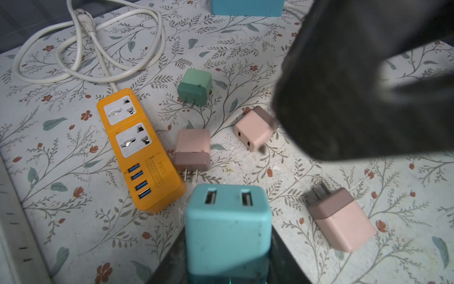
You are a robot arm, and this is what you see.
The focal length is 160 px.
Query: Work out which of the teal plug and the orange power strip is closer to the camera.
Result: The teal plug
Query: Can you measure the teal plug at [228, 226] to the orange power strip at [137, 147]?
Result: About 16.0 centimetres
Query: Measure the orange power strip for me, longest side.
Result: About 16.1 centimetres
